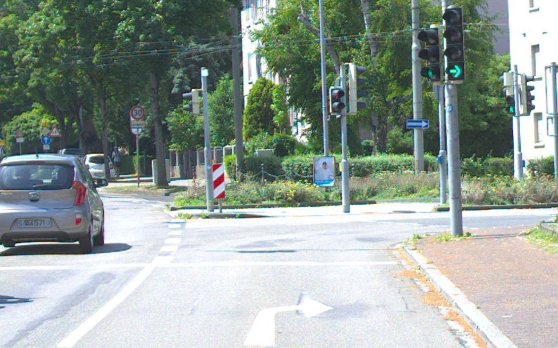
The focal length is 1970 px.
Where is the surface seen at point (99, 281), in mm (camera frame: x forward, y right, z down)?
(23054, -2102, 1251)

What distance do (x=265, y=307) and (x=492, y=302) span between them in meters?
2.33

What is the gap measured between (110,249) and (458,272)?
796 cm

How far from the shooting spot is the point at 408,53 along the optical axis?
74114 mm

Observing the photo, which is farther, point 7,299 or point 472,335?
point 7,299

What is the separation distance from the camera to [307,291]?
68.7ft

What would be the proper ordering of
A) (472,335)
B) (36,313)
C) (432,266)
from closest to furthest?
(472,335) < (36,313) < (432,266)

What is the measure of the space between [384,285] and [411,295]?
1.51 metres

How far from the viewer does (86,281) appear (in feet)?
76.2

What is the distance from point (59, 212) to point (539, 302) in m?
11.8

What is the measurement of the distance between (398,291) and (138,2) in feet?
188

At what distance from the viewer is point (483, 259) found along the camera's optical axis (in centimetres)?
2467

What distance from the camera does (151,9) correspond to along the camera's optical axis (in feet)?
250

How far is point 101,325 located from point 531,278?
19.0 ft

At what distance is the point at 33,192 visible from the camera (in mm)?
28427

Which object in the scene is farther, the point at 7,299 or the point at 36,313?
the point at 7,299

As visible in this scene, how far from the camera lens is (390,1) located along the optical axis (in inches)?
3131

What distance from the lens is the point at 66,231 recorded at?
93.0ft

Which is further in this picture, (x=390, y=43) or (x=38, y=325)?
(x=390, y=43)

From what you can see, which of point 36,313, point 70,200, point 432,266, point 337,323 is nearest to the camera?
point 337,323

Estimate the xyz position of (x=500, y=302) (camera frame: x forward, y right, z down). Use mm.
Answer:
(18223, 2053, 1188)

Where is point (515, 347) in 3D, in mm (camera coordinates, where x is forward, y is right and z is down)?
(14564, 1755, 1285)

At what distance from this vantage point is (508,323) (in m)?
16.4
